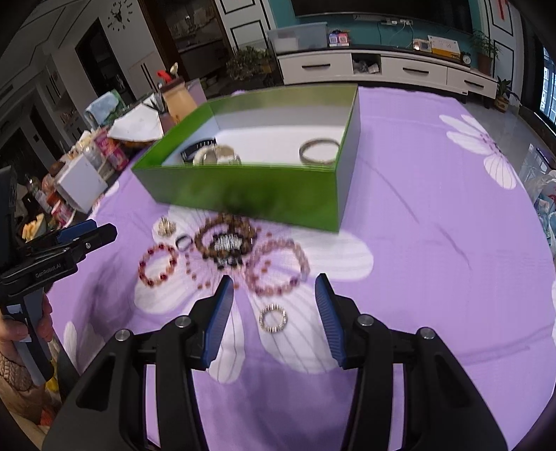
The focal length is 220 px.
[request] distance camera point (233, 247)
In cm, please. Tell me briefly.
[reply] Point (233, 247) has a depth from the camera of 21.1 cm.
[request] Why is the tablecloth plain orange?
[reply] The tablecloth isn't plain orange; it is purple with white flower designs.
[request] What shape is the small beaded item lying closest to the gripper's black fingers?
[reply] It is a small round ring.
[request] Which is the closer of the two, point (203, 76) or point (140, 257)? Use a full sentence.
[reply] Looking at point (203, 76) and point (140, 257), what sits nearer the lens is point (140, 257).
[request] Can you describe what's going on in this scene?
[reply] A robot gripper reaches over a covered table where several bracelets or beaded loops are laid out near an open container. Assorted clutter sits along the left side, and another dark device held by a hand pokes in from the left edge. Behind the table are white cabinets with drawers, and some potted plants.
[request] the depth at the green box @ (257, 193) in cm? Tell me briefly.
[reply] The depth of the green box @ (257, 193) is 18.9 cm.
